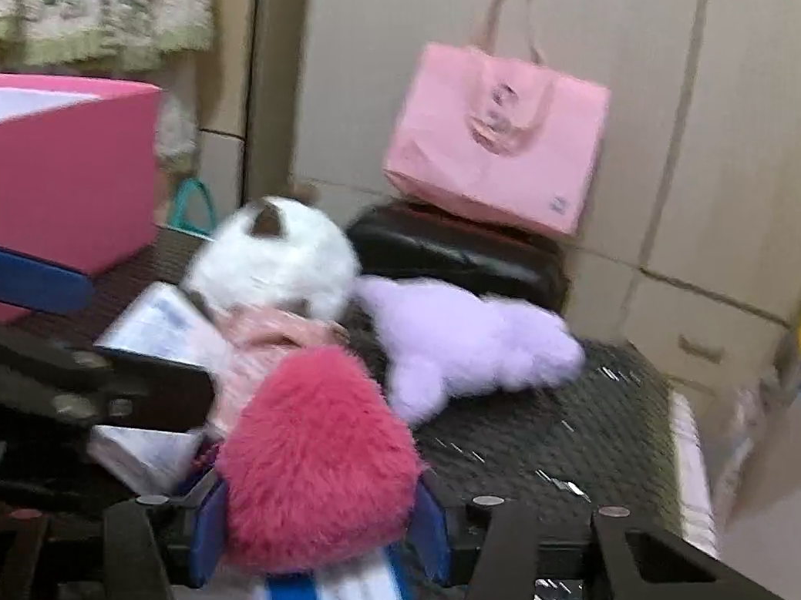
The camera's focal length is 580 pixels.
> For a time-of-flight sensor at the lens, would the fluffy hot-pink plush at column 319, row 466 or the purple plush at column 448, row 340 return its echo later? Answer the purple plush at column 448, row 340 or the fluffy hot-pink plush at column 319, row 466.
the purple plush
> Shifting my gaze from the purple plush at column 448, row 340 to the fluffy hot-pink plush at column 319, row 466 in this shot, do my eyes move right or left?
left
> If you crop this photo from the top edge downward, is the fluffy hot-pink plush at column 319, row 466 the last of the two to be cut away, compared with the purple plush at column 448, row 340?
yes
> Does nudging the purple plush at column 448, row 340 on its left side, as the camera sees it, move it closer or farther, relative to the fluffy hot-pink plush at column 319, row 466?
farther
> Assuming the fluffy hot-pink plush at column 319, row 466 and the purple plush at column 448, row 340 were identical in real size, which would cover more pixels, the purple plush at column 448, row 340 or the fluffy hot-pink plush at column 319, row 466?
the fluffy hot-pink plush
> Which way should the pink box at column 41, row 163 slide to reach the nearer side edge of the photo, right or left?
left
